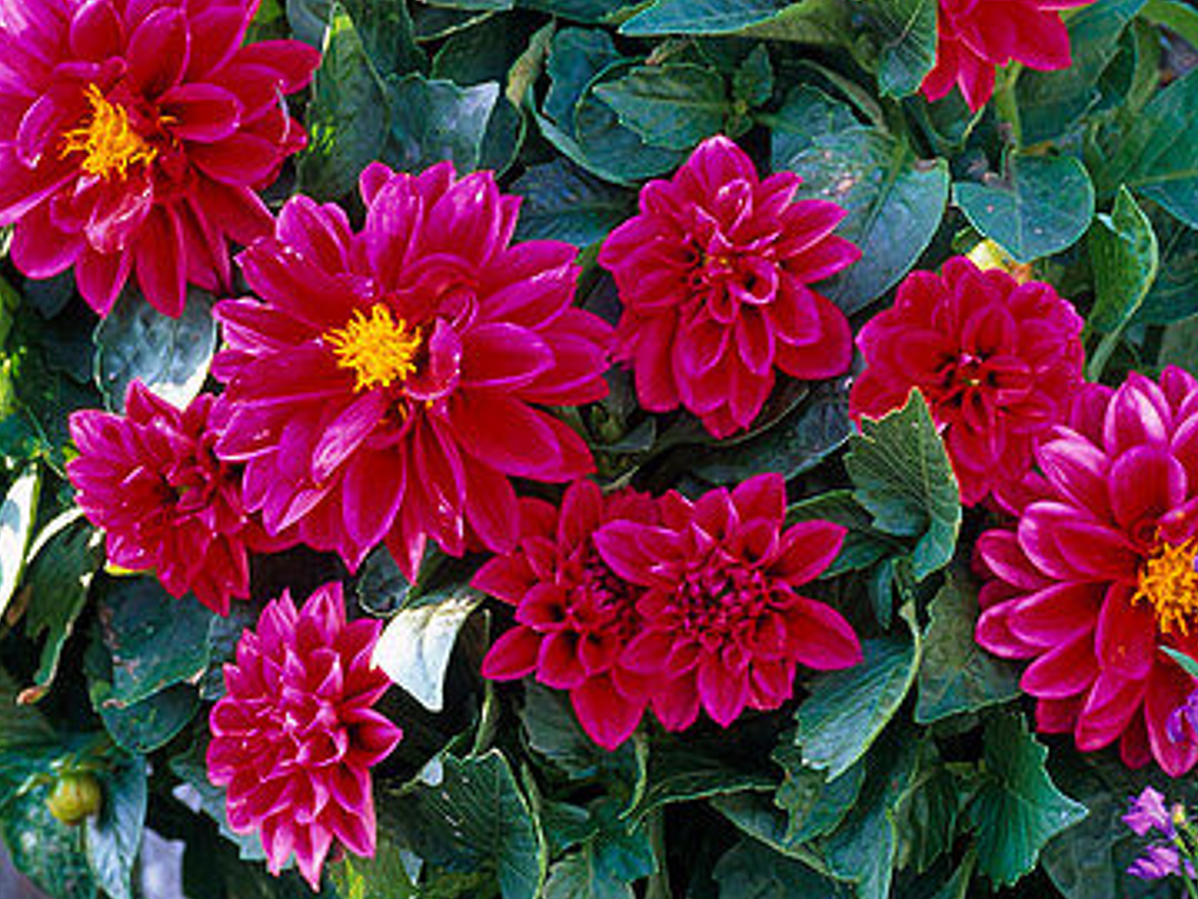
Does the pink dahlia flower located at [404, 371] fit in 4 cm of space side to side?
Nope
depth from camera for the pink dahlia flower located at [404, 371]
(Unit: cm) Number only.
105
